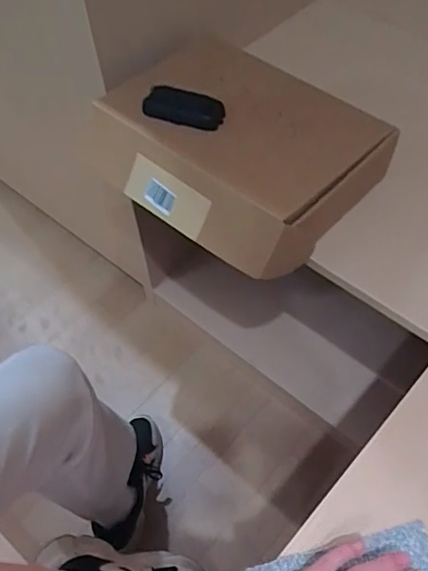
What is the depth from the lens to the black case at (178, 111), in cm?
71.9
